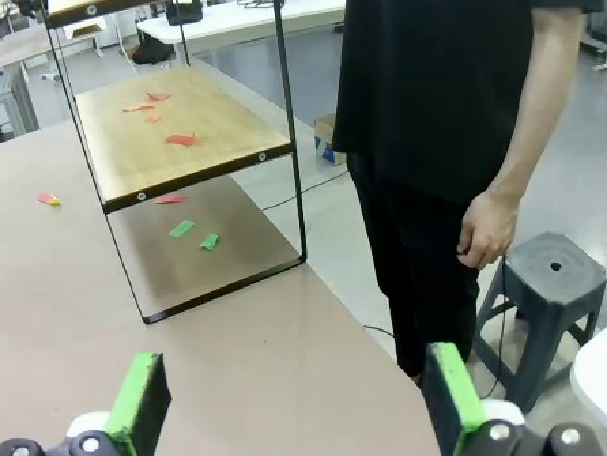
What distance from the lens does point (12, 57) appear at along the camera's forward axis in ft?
6.525

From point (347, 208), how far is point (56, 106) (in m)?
2.630

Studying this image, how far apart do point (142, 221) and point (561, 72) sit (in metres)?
0.605

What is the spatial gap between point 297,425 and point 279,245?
0.264m

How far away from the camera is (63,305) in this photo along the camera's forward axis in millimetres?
559

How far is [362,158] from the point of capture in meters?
0.840

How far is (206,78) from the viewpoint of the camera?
0.719m

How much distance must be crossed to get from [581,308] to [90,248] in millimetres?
1091

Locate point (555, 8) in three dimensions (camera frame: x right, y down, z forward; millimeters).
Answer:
(291, -244, 467)

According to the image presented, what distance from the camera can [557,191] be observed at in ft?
7.169

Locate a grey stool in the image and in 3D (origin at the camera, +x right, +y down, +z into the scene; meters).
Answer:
(549, 282), at (0.595, 0.134, 1.083)

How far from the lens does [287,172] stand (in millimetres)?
2565

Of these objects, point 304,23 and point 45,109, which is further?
point 45,109

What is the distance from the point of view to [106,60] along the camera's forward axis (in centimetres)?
474.4

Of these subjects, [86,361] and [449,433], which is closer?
[449,433]

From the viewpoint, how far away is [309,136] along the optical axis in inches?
114.71

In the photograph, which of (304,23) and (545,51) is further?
(304,23)

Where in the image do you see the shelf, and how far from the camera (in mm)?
(176, 132), 555 mm

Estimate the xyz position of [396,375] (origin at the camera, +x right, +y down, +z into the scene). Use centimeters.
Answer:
(8.9, 13.9, 44.8)
